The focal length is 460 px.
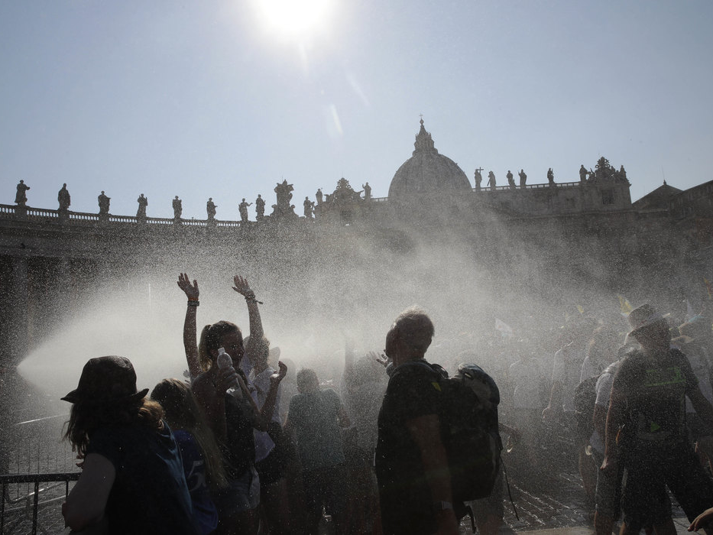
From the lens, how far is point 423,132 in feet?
252

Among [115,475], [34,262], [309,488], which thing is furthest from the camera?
[34,262]

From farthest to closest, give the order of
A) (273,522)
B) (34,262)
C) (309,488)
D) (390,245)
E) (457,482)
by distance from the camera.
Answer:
(390,245) > (34,262) > (309,488) > (273,522) > (457,482)

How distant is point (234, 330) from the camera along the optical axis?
3.95m

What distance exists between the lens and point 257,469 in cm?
419

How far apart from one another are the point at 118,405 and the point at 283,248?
108 feet

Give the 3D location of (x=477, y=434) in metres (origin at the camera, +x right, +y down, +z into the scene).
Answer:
(0.72, 1.00, 2.78)

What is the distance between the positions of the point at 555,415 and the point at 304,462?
486 cm

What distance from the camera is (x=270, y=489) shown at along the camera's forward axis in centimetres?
429

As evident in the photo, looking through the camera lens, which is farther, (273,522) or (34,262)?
(34,262)

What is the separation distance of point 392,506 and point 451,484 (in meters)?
0.38

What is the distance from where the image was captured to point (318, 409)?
17.8 ft

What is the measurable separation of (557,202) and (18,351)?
177ft

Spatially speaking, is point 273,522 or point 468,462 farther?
point 273,522

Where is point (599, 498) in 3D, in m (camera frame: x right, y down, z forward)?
(2.35, 2.23, 4.50)

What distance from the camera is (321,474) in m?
5.24

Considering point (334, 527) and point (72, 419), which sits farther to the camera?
point (334, 527)

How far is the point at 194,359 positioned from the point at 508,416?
7145mm

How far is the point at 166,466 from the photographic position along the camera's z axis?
2.48 metres

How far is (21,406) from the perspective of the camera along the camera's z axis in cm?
1484

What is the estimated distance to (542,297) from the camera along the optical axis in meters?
42.8

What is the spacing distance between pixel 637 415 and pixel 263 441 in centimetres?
346

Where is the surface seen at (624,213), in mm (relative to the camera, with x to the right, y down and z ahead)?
(26549, -5346, 46156)
